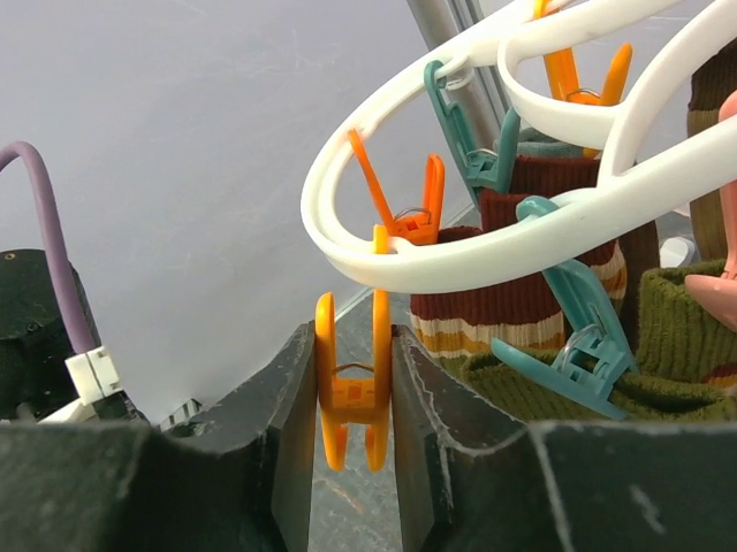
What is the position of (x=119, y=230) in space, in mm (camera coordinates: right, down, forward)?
(-342, -62, 675)

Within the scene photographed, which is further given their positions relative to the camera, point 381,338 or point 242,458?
point 381,338

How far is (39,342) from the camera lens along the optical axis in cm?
22.5

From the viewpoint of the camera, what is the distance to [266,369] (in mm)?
105

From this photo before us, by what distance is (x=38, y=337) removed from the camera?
0.225 metres

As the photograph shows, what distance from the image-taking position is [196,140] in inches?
26.21

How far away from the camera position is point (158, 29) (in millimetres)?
590

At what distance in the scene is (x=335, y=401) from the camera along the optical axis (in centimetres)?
12.9

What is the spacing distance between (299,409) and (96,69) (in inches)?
24.99

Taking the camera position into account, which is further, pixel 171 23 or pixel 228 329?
pixel 228 329

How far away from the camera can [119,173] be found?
0.642 meters

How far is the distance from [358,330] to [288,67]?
15.44 inches

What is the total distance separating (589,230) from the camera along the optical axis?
13.0 centimetres

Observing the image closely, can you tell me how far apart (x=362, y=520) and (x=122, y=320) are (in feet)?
1.482

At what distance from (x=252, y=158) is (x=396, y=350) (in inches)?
25.16

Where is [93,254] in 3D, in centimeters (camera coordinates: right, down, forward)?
(-37.7, -2.9, 67.4)

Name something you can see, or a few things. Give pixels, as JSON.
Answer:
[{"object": "orange clip", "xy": [352, 385]}, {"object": "hanger", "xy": [475, 259]}, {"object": "striped", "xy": [519, 308]}]

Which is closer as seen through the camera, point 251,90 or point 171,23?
point 171,23
